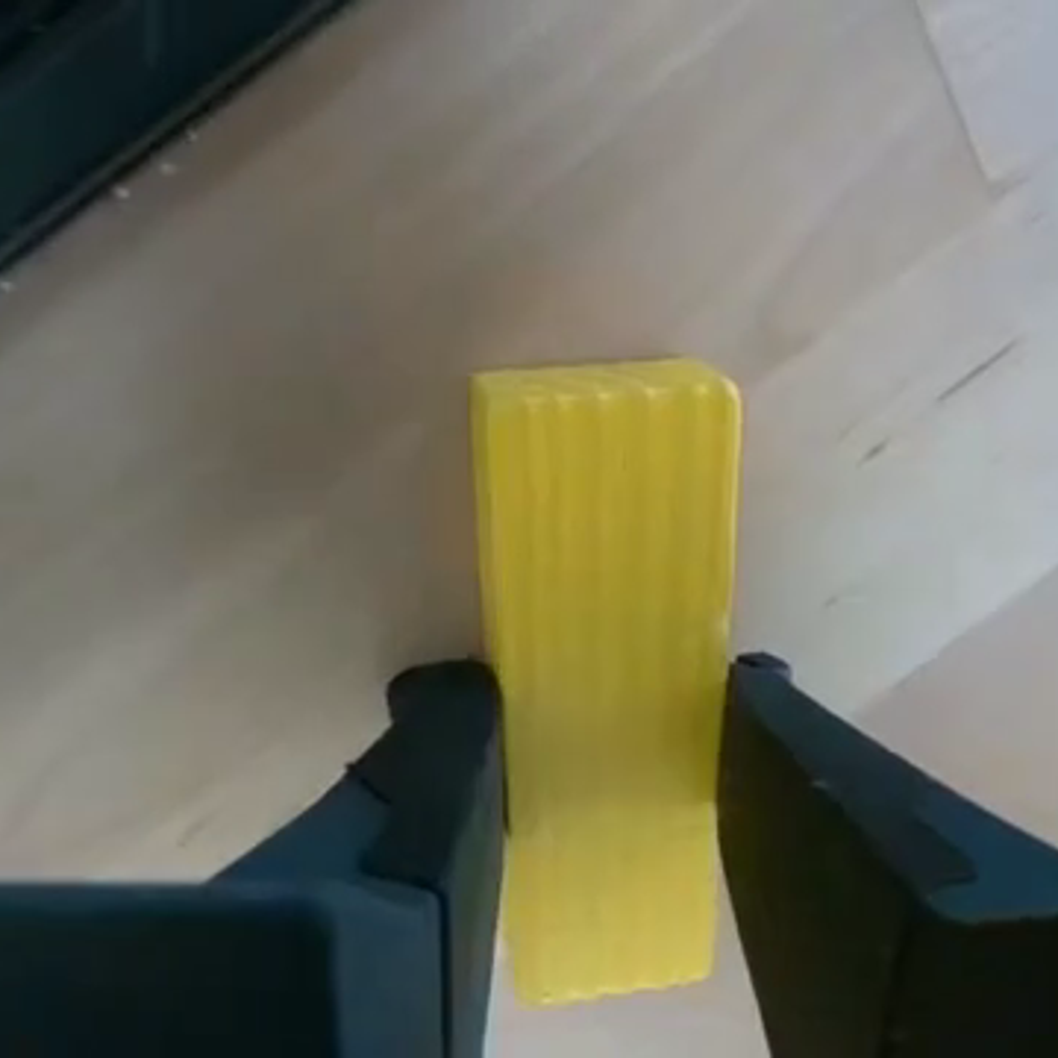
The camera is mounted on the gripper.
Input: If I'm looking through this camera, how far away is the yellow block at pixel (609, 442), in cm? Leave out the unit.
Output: 8.6
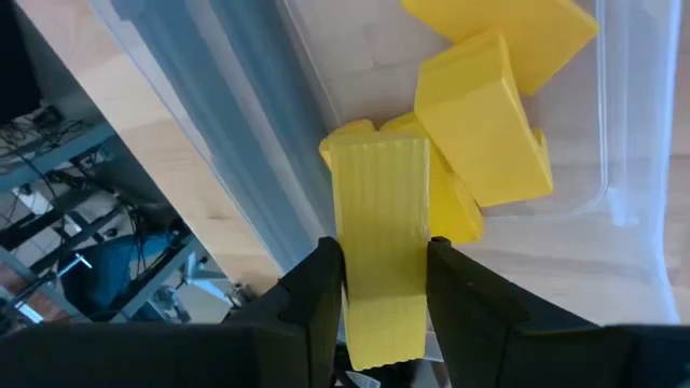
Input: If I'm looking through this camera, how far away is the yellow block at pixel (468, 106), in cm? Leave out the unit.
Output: 10.6
